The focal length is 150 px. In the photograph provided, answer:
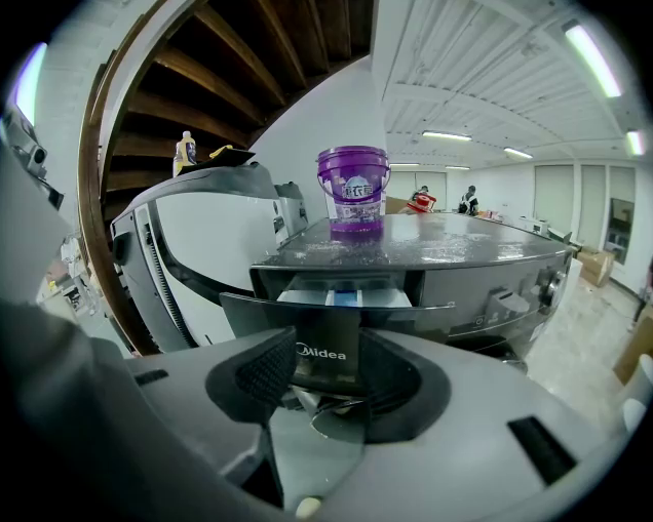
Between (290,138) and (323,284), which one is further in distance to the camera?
(290,138)

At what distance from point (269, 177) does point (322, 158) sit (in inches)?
13.88

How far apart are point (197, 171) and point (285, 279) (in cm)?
43.4

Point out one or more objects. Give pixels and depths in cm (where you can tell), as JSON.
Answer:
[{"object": "drawer", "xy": [346, 297]}, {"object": "purple bucket", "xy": [352, 190], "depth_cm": 29.3}]

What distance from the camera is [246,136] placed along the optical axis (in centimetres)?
125.9

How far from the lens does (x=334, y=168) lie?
288 millimetres

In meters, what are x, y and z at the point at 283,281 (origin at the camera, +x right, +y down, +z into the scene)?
(-0.054, 0.026, 0.192)

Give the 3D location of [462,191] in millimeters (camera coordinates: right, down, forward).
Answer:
(5192, -2640, 4451)

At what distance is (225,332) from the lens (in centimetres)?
40.8

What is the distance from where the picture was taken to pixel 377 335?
0.273 ft

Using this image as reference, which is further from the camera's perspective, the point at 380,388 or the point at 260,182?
the point at 260,182

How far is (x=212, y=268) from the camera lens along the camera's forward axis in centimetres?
36.2

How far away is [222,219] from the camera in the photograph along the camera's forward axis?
1.143ft

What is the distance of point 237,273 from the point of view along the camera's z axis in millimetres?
394

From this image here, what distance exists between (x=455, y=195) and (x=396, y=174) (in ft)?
8.00

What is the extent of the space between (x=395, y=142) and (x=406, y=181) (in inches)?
70.64

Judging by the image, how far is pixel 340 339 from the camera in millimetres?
110

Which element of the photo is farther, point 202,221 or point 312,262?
point 202,221
